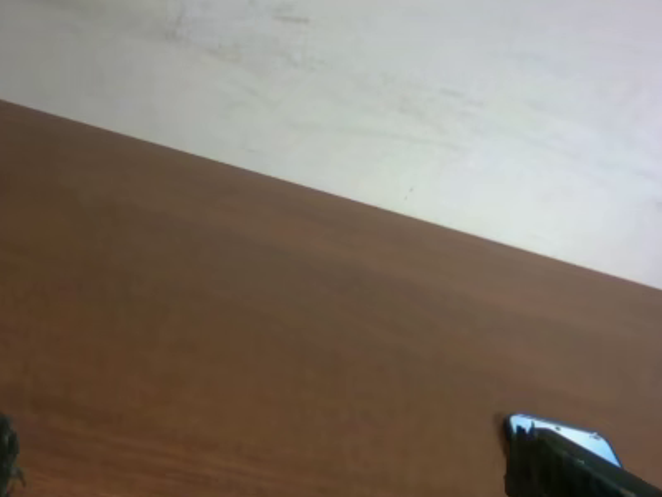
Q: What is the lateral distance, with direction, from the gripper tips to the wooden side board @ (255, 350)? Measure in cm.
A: 1.2 centimetres left
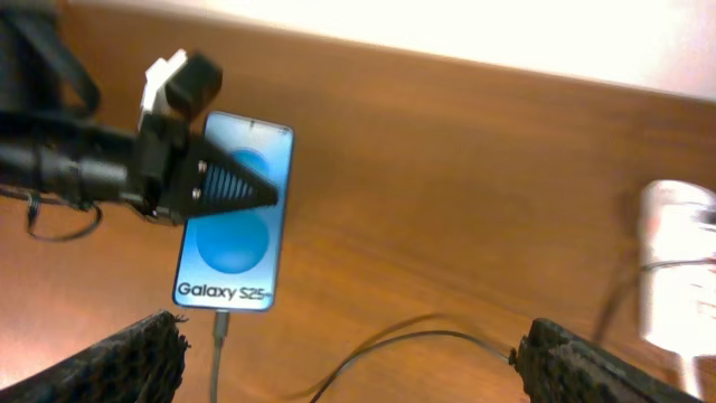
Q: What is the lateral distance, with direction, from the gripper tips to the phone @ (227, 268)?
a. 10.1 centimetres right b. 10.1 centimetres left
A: b
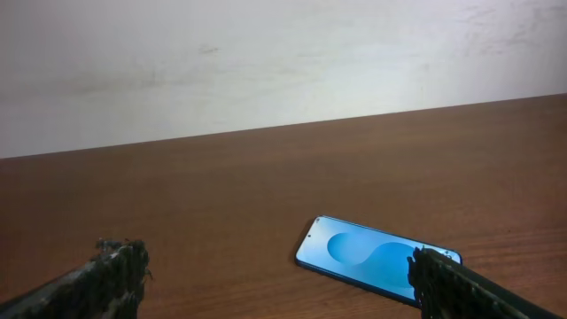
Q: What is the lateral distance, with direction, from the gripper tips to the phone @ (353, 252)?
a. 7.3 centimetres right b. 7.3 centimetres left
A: a
